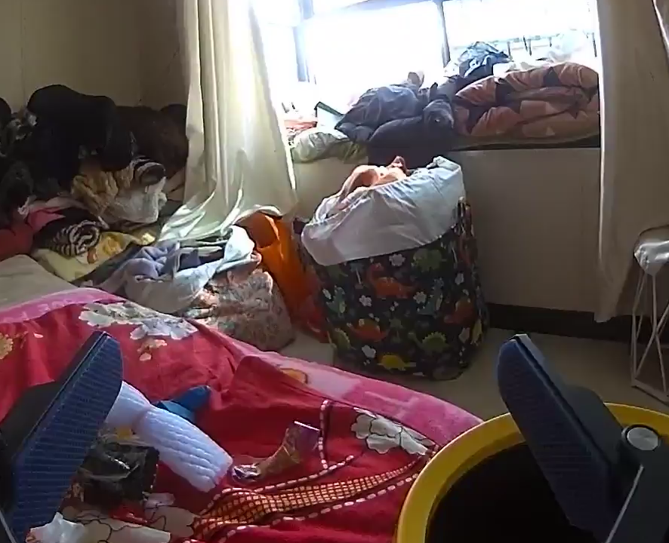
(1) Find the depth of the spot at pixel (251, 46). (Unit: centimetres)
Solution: The camera sees the spot at pixel (251, 46) at a depth of 177.7 cm.
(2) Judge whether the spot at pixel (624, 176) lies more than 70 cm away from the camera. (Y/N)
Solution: Y
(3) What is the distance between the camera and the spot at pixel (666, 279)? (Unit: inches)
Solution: In this image, the depth of the spot at pixel (666, 279) is roughly 40.2 in.
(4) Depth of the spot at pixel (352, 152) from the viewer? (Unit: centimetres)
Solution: From the viewpoint of this photo, the spot at pixel (352, 152) is 177.8 cm away.
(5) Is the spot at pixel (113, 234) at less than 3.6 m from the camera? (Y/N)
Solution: Y
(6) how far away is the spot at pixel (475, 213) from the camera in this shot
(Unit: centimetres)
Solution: The distance from the camera to the spot at pixel (475, 213) is 150.2 cm.
